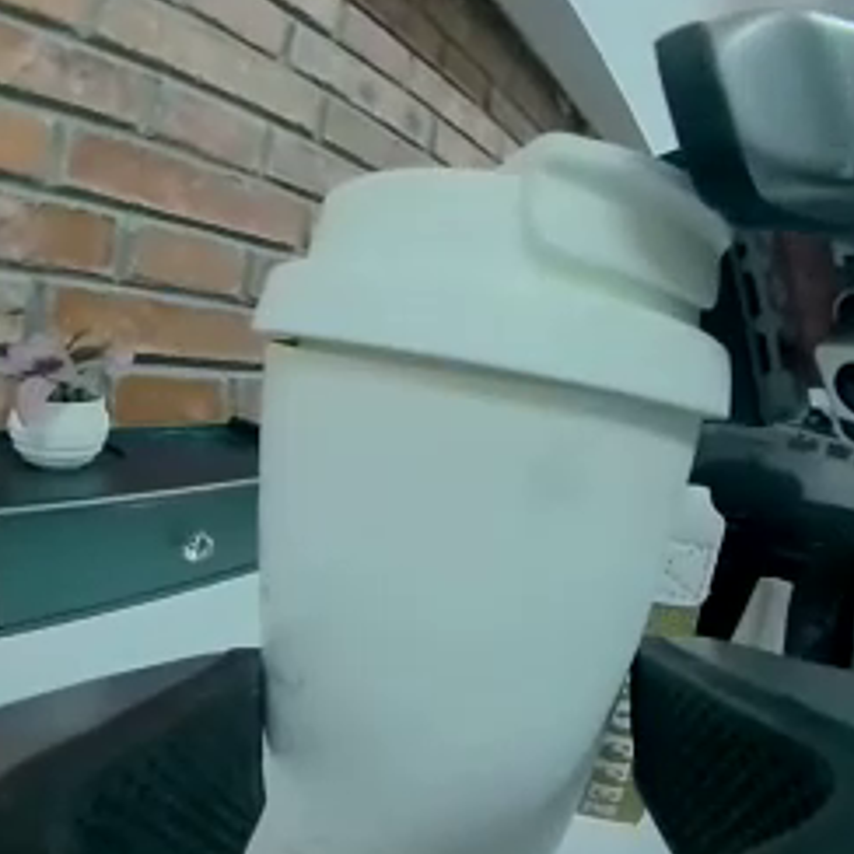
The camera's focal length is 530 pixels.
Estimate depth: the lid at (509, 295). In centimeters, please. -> Depth: 5.7 centimeters.
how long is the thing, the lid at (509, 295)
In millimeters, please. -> It comes to about 55 millimeters.
